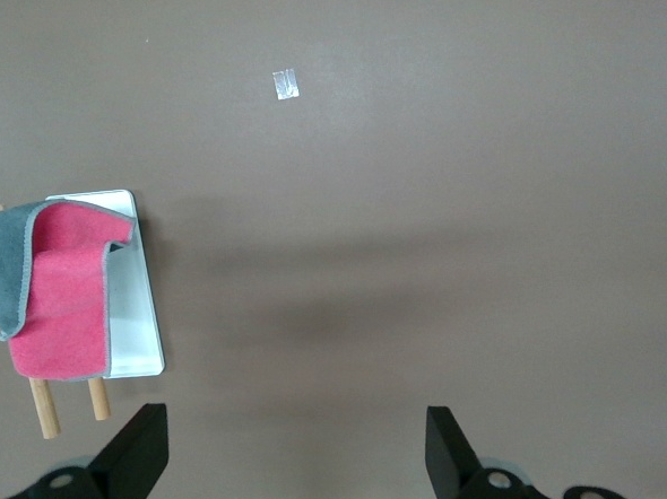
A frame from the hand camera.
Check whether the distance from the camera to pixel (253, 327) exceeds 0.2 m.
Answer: yes
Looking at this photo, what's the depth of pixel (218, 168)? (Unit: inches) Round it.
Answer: around 20 in
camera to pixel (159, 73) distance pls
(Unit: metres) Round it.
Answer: around 0.49 m
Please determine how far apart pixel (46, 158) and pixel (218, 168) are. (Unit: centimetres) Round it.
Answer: around 21 cm
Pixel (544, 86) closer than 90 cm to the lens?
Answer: yes
